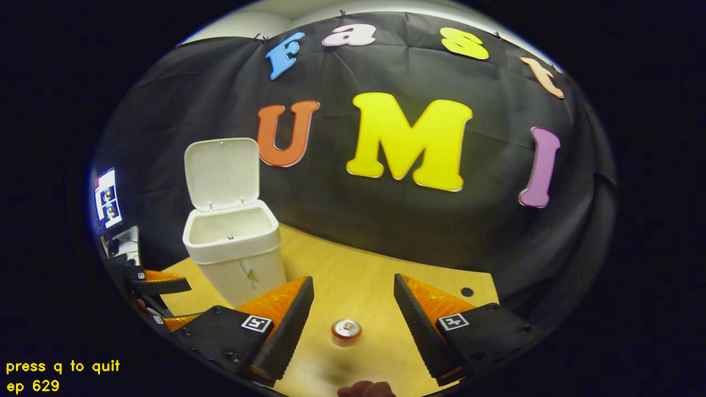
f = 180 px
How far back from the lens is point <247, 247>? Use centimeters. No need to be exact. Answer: Approximately 25 cm
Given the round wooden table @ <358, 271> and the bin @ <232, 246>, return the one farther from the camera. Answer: The round wooden table
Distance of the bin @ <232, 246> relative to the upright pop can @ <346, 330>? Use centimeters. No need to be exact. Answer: Approximately 27 cm
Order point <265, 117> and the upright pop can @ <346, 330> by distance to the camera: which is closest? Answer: The upright pop can @ <346, 330>
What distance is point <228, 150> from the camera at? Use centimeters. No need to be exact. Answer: Approximately 33 cm
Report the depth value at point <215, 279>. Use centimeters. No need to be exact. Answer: Approximately 22 cm
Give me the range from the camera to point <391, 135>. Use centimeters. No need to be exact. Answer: Approximately 48 cm
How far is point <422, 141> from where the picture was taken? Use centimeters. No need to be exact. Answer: Approximately 45 cm
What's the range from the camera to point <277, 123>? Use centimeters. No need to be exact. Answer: Approximately 61 cm
